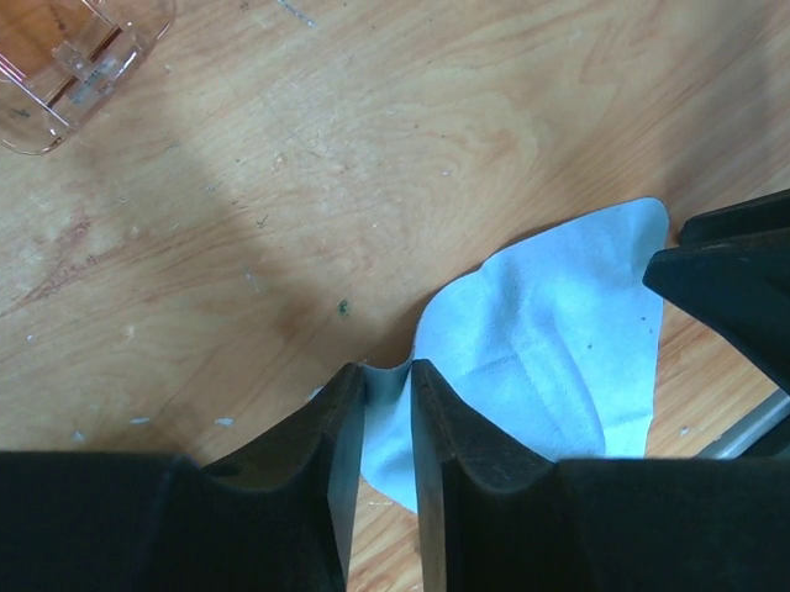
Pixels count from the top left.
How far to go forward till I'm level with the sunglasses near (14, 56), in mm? 17 millimeters
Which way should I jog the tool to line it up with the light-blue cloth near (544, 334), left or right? right
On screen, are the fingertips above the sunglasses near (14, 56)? no
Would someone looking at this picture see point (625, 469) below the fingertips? yes
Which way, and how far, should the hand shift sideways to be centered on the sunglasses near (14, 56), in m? left: 0.071 meters
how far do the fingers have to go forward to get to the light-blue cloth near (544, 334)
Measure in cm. 1.9 centimeters
